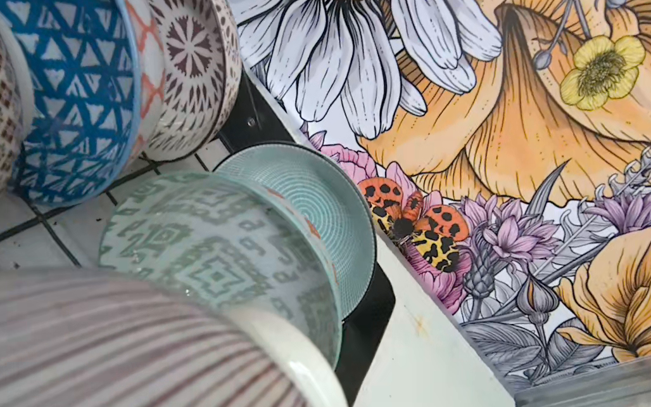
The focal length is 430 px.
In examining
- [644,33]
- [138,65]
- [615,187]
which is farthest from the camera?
[615,187]

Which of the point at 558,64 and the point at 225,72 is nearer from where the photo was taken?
the point at 225,72

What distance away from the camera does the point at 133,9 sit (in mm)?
168

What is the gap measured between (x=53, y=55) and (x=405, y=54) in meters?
0.29

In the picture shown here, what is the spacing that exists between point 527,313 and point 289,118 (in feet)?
1.20

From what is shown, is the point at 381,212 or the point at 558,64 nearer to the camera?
the point at 558,64

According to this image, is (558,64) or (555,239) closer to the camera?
(558,64)

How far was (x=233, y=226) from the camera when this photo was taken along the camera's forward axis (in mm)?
227

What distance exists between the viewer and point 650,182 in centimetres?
40.2

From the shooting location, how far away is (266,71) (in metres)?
0.46

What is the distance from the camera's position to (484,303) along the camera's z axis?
1.731 feet

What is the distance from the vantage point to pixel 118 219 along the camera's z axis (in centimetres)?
19.2

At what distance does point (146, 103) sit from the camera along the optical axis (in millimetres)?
176

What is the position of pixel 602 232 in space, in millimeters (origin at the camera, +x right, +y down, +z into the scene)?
(294, 31, 439)

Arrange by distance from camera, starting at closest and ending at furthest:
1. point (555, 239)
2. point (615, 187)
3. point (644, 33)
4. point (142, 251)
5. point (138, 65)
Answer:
point (138, 65) → point (142, 251) → point (644, 33) → point (615, 187) → point (555, 239)

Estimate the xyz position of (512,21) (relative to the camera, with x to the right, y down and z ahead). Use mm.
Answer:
(162, -145, 374)

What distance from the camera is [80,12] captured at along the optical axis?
0.21m

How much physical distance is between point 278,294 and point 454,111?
0.28 m

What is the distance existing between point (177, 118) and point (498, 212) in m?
0.36

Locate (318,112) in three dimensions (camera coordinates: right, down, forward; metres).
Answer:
(-0.007, -0.089, 0.467)

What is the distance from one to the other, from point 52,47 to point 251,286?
15.1cm

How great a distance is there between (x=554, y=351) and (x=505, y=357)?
0.202ft

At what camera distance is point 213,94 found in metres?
0.23
